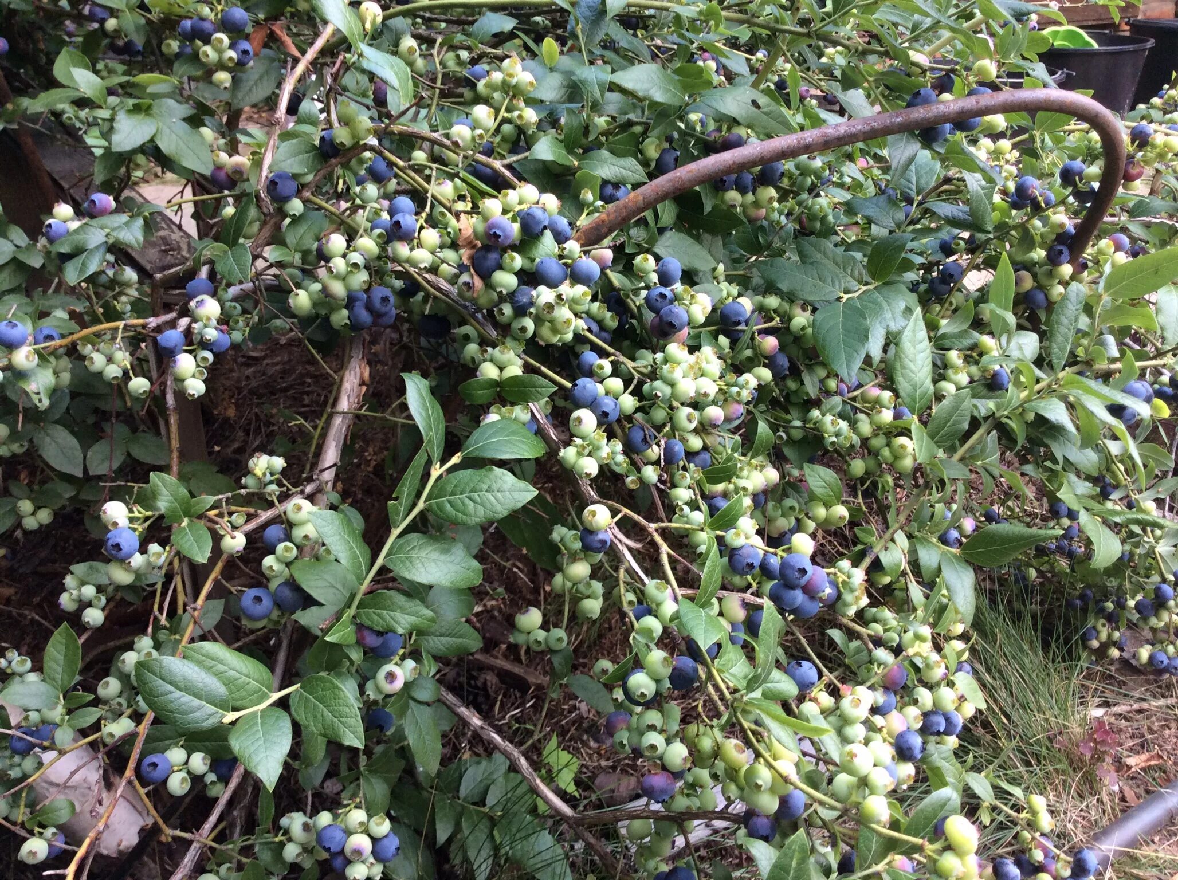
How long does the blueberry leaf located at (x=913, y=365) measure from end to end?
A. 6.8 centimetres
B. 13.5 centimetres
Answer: A. 6.8 centimetres
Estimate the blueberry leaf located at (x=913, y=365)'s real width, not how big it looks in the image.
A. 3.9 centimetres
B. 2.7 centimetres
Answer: B. 2.7 centimetres
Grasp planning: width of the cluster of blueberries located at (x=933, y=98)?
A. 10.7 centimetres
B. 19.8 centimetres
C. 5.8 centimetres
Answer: C. 5.8 centimetres
